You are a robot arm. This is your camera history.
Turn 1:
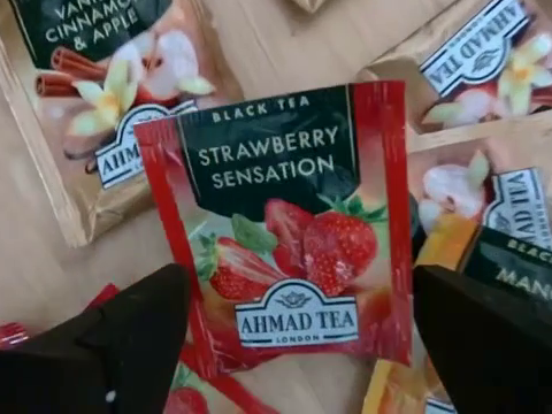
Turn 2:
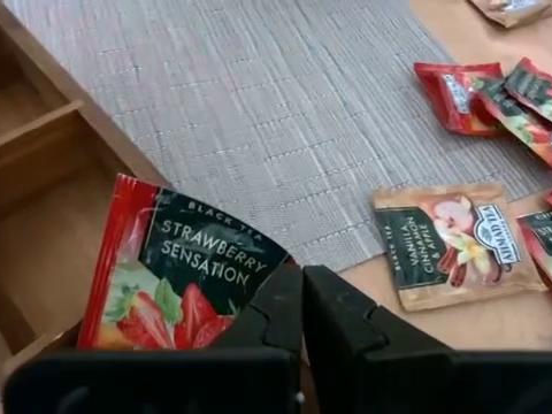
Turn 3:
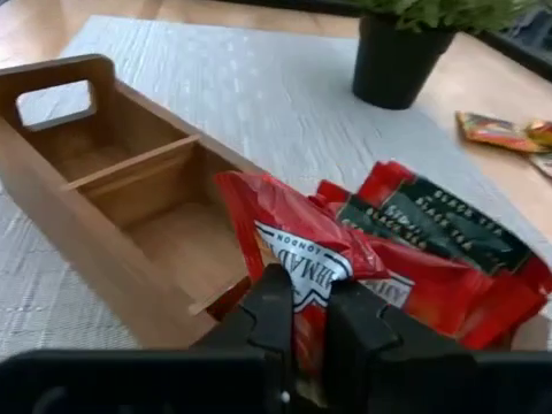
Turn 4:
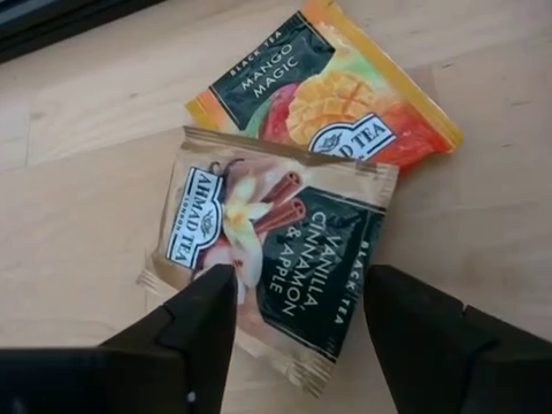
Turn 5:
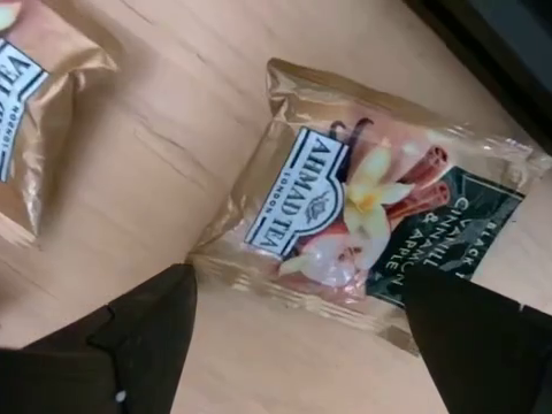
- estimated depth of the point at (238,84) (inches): 3.3
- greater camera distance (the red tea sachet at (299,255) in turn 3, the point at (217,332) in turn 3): red tea sachet at (299,255) in turn 3
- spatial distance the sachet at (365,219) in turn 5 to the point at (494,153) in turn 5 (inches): 1.2
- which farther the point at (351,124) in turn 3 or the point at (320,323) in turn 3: point at (351,124) in turn 3
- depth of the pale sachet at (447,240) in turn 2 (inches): 7.7
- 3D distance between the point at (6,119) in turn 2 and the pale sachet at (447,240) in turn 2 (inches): 9.5
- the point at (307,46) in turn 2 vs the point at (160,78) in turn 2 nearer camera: point at (160,78) in turn 2
